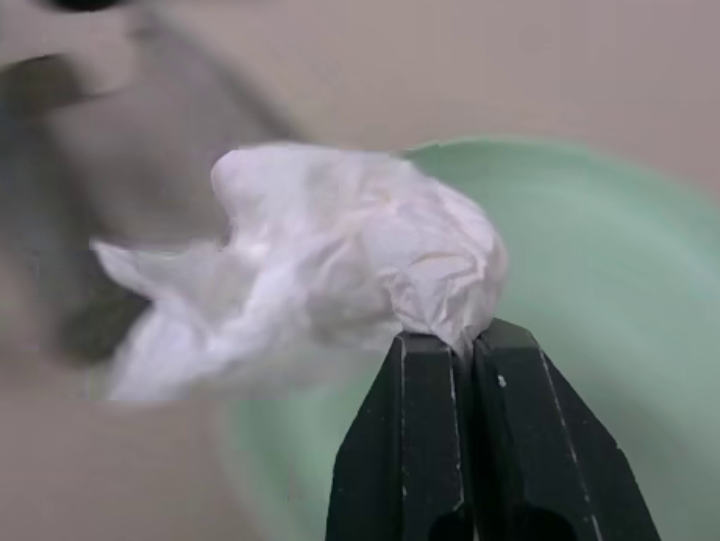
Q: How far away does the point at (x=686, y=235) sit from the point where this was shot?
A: around 23.4 centimetres
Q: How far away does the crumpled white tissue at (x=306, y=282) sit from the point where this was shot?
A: around 10.6 centimetres
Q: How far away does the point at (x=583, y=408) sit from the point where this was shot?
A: around 7.2 centimetres
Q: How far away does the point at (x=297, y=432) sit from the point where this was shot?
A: around 19.4 centimetres
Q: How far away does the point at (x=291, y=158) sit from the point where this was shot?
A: around 12.2 centimetres
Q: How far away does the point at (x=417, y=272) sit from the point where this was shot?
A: around 9.8 centimetres
